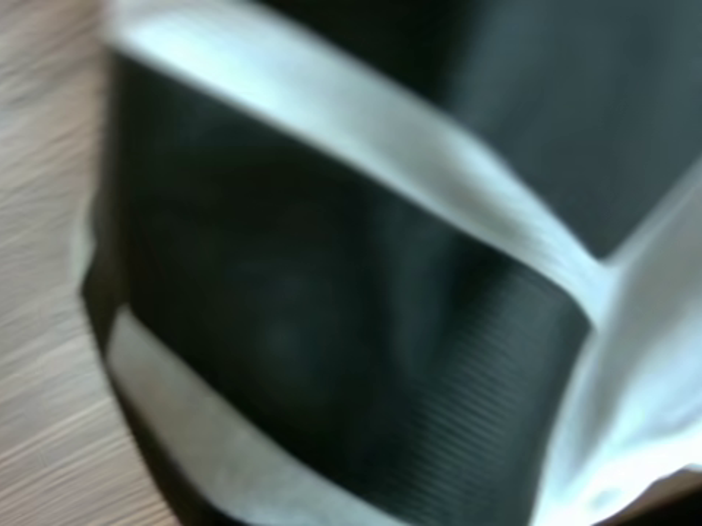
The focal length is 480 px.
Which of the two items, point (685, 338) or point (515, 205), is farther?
point (685, 338)

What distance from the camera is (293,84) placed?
86mm

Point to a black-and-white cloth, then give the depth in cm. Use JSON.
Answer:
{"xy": [332, 351], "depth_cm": 11.0}

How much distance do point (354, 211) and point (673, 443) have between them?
0.202 meters

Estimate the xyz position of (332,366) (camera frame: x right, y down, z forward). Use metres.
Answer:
(-0.004, 0.024, 0.110)

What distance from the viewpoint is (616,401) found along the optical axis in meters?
0.188

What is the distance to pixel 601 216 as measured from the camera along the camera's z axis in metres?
0.135

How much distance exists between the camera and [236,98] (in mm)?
84

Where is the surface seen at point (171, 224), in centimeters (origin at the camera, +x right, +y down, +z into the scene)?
(-3.6, -0.8, 9.3)

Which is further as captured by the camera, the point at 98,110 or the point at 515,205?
the point at 515,205

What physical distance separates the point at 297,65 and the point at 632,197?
0.102 m

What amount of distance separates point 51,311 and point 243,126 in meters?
0.059

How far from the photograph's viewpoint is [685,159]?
133 millimetres

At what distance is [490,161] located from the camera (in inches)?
4.28

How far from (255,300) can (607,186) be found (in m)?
0.096

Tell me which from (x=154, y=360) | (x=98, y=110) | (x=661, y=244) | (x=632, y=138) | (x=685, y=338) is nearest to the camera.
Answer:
(x=98, y=110)

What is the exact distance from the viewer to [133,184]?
8.7cm

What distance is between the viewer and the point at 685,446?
0.727 feet
